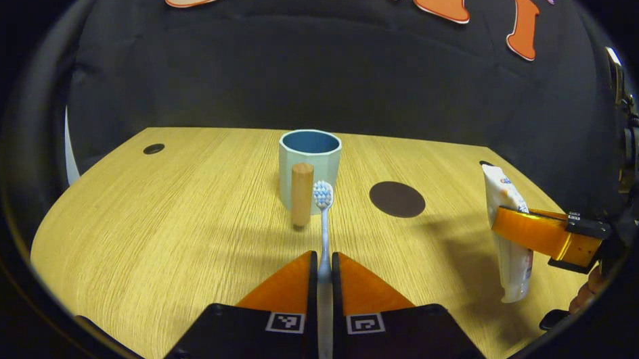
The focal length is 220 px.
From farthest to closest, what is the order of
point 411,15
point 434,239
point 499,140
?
point 499,140
point 411,15
point 434,239

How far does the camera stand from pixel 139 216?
0.227 meters

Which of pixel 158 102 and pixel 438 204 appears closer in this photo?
pixel 438 204

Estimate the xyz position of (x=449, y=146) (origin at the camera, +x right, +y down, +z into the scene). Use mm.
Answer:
(376, -102, 541)

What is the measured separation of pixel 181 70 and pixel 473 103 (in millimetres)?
781

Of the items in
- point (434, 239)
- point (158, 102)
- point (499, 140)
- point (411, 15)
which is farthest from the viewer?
point (499, 140)

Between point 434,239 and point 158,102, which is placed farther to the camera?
point 158,102

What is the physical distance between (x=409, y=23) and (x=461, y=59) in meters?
0.173

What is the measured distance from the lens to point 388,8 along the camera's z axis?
0.301 metres

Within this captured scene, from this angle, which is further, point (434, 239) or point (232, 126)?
point (232, 126)

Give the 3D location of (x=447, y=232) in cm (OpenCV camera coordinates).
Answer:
(17.7, 8.8, 25.8)

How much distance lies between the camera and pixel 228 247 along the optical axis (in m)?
0.219

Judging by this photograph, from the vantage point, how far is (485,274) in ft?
0.620

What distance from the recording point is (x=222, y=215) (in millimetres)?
263

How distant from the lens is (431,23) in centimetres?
31.7

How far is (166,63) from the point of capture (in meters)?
0.367

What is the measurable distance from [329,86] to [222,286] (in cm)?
47.1

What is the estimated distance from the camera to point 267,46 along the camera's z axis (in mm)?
375

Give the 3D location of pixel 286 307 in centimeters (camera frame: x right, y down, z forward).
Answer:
(-1.4, 6.2, 7.7)

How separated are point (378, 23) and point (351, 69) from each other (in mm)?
141

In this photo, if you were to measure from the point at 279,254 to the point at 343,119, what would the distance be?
16.11 inches

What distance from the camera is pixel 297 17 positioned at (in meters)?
0.327

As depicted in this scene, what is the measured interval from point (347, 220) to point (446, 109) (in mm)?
455
